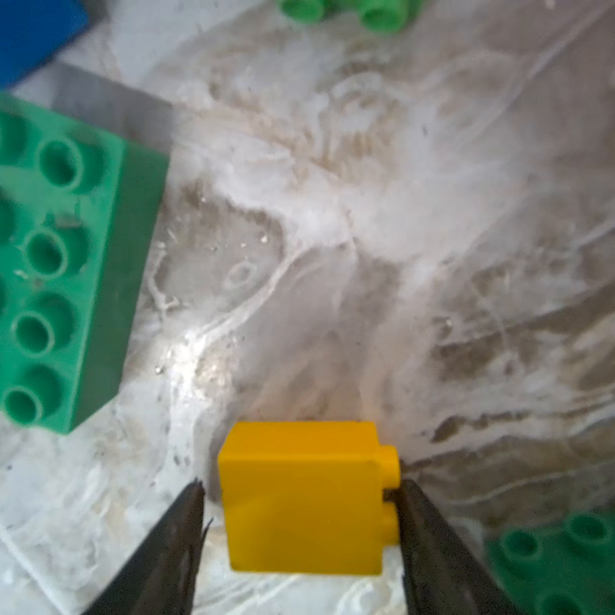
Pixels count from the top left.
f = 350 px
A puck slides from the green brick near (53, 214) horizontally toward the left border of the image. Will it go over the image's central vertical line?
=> no
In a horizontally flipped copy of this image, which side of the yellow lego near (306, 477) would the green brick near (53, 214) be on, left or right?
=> right
